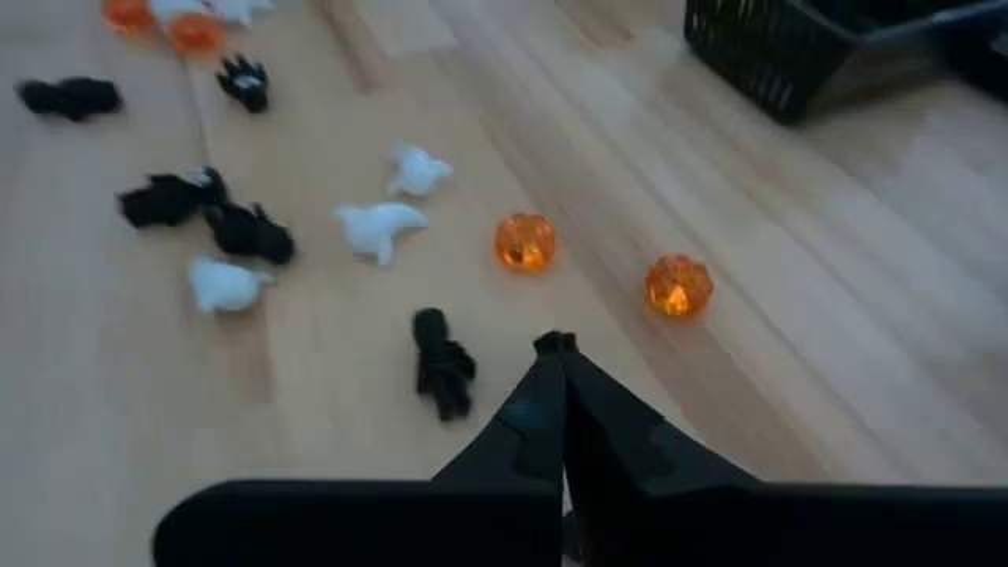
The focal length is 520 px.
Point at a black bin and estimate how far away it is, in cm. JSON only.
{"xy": [810, 54], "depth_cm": 21.9}
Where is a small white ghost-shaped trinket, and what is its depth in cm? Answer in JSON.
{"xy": [372, 222], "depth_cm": 18.4}
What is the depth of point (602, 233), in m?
0.202
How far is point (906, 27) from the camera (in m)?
0.208
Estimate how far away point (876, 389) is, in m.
0.170
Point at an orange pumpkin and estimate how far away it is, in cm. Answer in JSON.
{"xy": [526, 235], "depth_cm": 18.6}
